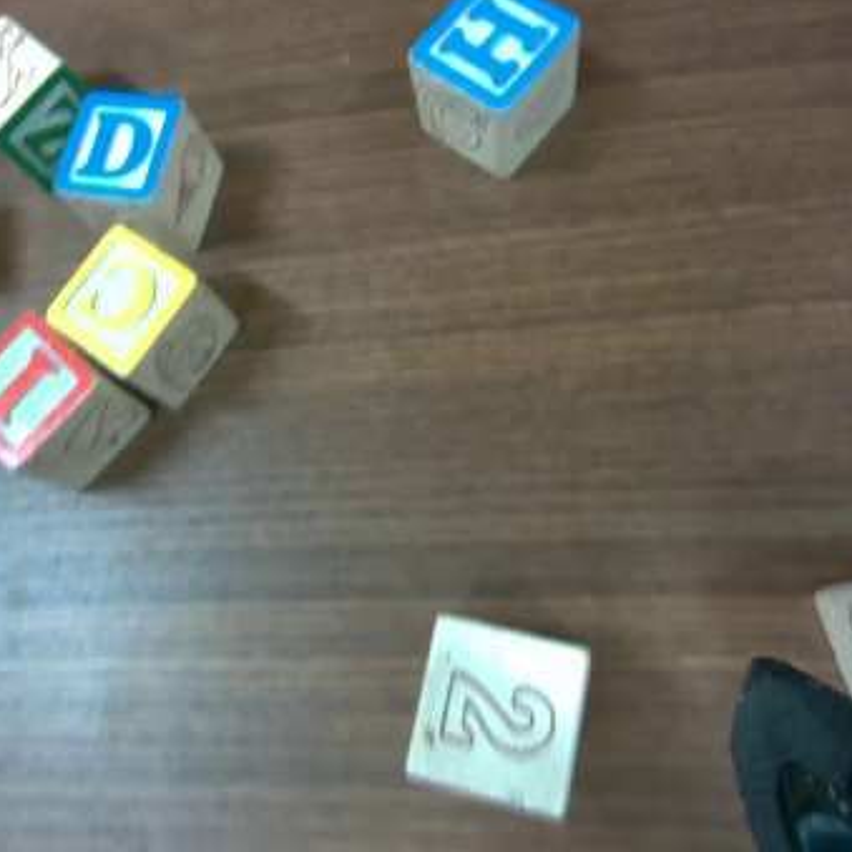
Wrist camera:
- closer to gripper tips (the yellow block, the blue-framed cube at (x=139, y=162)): The yellow block.
